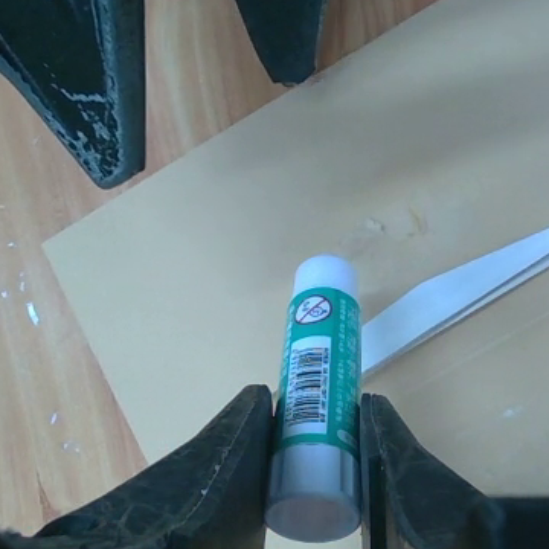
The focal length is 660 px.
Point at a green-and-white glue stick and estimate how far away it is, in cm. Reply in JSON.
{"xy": [313, 491], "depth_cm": 12.3}
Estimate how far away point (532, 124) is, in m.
0.215
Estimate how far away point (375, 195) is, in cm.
21.9
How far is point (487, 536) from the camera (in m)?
0.036
